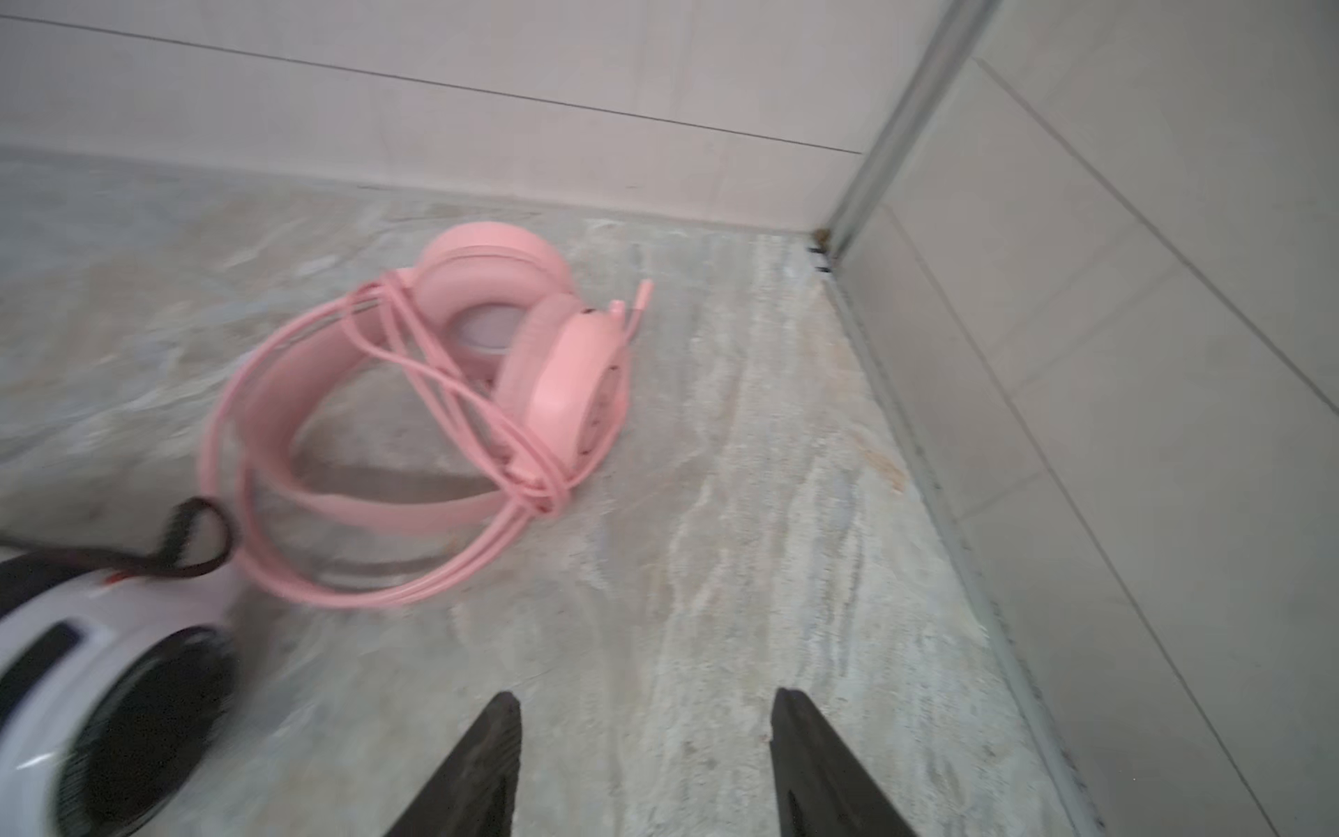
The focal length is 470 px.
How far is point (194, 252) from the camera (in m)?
0.338
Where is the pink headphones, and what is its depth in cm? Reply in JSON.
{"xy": [541, 385], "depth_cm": 22.6}
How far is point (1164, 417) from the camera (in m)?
0.282
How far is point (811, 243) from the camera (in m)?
0.539
